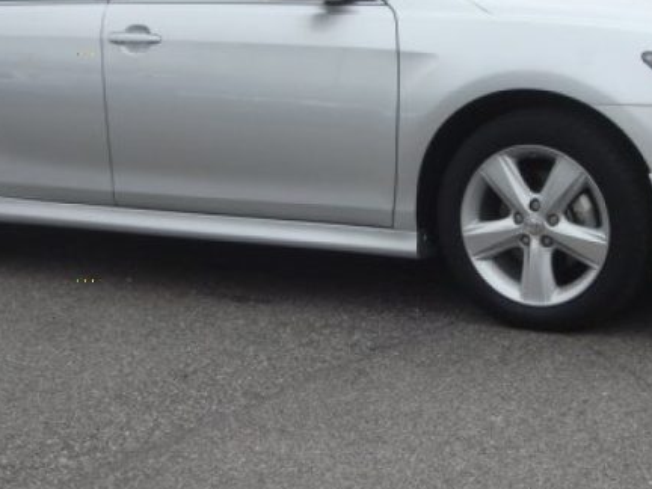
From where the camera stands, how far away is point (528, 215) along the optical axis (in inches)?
175

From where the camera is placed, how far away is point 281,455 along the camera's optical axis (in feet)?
12.0

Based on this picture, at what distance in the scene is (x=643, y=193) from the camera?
4.27 meters

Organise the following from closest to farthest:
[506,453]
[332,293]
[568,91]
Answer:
[506,453], [568,91], [332,293]

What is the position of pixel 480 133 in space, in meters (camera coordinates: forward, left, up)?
(4.53, -0.53, 0.38)

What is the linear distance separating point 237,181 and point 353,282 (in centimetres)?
69

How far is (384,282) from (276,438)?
1.66m

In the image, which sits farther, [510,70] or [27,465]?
[510,70]

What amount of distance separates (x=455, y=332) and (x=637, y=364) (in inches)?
27.3

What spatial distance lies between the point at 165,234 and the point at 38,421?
1391mm

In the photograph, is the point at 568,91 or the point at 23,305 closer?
the point at 568,91

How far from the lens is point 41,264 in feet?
19.8

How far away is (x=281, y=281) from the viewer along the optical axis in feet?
17.9

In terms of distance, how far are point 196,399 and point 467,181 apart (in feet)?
3.90

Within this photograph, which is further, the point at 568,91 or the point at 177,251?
the point at 177,251

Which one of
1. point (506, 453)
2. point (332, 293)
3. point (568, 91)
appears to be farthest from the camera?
point (332, 293)

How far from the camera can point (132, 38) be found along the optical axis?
516 centimetres

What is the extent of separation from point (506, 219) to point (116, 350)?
4.64ft

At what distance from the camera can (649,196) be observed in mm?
4280

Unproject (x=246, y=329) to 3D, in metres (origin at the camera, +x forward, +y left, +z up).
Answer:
(4.82, 0.28, -0.30)

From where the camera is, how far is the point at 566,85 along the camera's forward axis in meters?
4.31

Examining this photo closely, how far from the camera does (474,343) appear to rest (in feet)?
14.7

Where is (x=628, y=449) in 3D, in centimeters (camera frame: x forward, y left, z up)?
(356, -81, -55)
